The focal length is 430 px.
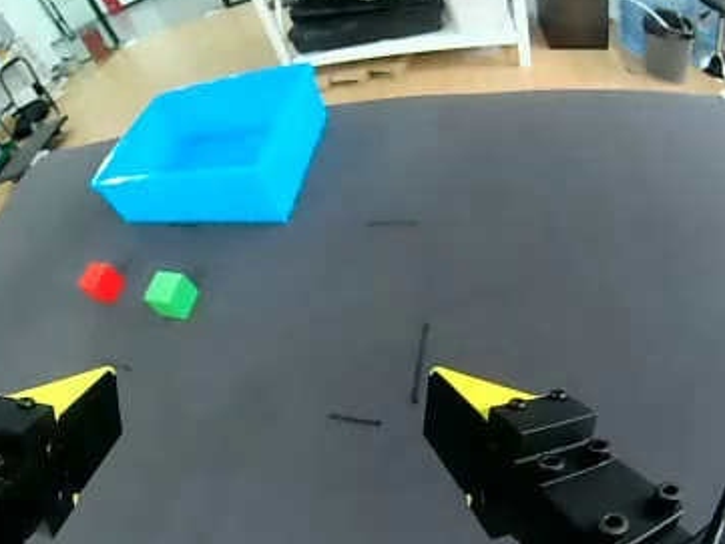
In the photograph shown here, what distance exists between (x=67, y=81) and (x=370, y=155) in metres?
4.762

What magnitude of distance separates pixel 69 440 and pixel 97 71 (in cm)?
449.1

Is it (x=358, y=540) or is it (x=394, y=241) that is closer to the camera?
(x=358, y=540)

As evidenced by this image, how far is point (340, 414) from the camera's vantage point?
269 millimetres

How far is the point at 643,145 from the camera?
0.326m

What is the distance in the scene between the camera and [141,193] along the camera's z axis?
381mm

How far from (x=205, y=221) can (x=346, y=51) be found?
1647 millimetres

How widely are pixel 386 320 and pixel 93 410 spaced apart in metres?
0.231

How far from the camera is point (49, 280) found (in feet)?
1.393

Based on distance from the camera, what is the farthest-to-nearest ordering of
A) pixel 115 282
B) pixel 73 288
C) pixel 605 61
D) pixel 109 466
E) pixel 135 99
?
pixel 135 99 > pixel 605 61 > pixel 73 288 > pixel 115 282 > pixel 109 466

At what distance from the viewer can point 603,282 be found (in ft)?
0.892

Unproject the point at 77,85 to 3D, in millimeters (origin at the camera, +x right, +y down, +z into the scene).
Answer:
(-2765, -1828, 3206)

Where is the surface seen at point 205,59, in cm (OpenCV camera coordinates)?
(-101.0, -142.1, 244.2)

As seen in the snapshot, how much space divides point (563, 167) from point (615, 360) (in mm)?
176

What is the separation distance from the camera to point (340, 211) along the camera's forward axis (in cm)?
37.3

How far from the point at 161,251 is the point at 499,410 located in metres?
0.400

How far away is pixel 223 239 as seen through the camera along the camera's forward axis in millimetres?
389

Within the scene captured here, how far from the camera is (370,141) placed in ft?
1.372

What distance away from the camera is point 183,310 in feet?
1.112

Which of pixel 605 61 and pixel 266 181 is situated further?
pixel 605 61

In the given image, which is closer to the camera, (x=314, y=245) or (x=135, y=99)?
(x=314, y=245)

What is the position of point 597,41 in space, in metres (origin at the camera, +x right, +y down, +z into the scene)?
(1.136, -0.994, 1.527)

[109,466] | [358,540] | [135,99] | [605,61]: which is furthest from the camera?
[135,99]
